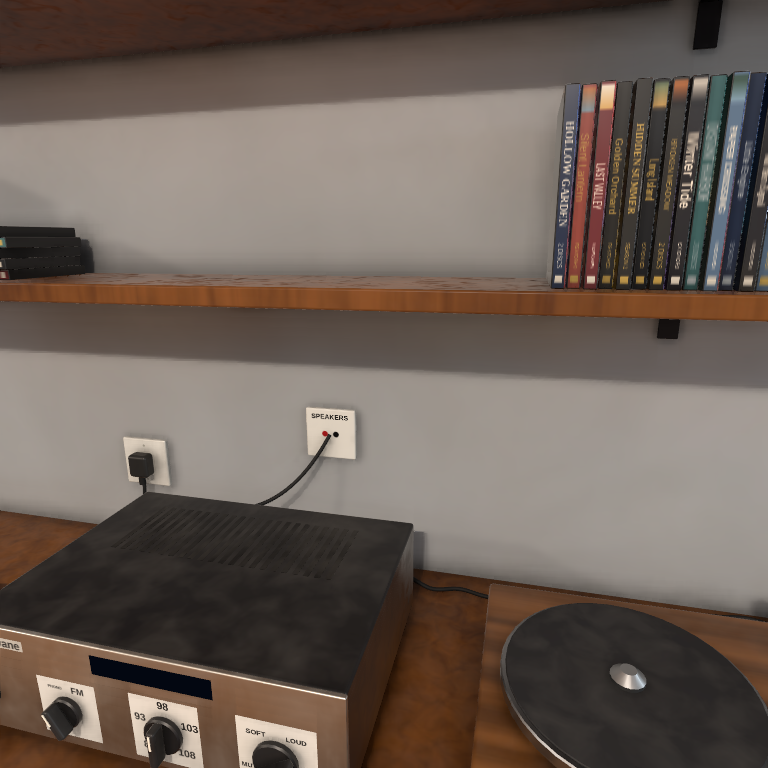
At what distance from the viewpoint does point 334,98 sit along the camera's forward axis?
72.7 cm

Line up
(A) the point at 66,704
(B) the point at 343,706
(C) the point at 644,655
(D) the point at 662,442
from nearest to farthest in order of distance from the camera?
(B) the point at 343,706 → (A) the point at 66,704 → (C) the point at 644,655 → (D) the point at 662,442

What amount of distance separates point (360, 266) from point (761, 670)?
67.2 cm

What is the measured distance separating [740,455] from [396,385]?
466 millimetres

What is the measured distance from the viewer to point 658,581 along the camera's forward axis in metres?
0.784

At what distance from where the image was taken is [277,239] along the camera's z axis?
79.5 centimetres

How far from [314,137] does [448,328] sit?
0.319 m

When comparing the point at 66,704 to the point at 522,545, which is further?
the point at 522,545

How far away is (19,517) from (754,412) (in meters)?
1.240

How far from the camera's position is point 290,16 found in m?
0.647

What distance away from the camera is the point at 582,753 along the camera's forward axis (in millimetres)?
471

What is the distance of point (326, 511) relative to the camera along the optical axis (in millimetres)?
891

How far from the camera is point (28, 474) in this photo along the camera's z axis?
103.2 cm

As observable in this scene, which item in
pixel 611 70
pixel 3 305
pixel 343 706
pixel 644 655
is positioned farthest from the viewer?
pixel 3 305

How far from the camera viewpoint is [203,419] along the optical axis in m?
0.905

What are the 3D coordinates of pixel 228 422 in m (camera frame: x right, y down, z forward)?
(-0.255, 0.063, 0.894)

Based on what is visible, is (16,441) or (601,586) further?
(16,441)

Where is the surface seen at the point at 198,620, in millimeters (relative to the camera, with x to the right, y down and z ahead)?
(-188, 240, 555)

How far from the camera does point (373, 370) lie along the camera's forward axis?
810mm

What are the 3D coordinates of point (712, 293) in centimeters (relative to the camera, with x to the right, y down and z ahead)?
(30.4, -8.4, 50.5)

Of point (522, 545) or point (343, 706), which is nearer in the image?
point (343, 706)

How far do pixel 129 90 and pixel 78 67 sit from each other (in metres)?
0.090

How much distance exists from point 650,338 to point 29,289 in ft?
2.589
